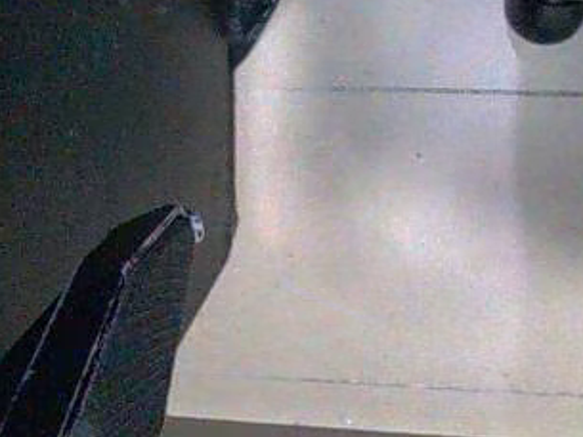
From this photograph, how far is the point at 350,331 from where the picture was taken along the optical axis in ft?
2.478

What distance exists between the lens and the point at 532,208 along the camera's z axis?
2.157 feet

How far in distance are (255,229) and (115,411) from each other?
0.637 m

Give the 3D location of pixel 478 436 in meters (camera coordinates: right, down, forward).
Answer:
(0.188, 0.216, 0.790)

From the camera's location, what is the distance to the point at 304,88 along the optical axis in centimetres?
64.8

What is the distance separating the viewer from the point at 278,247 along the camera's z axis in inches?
28.59

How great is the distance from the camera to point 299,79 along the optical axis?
25.39 inches

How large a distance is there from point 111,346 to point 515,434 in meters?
0.762

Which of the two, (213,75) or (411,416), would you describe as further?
(411,416)

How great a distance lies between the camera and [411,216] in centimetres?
68.4

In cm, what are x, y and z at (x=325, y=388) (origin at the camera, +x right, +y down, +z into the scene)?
(3.6, 16.7, 79.7)

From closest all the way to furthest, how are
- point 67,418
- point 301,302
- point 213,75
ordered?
point 67,418, point 213,75, point 301,302

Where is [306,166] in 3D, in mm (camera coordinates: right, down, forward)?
(14, -46, 682)

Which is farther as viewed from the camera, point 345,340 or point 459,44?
point 345,340

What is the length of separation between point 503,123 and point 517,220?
0.091m

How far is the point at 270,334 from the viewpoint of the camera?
0.777m

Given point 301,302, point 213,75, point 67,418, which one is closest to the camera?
point 67,418

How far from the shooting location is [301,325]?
0.763 metres

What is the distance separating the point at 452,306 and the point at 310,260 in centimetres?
13.6

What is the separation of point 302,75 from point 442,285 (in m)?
0.231

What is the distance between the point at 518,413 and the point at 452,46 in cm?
37.4

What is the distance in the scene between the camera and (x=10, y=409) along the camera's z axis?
77 millimetres

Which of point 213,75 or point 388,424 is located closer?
point 213,75
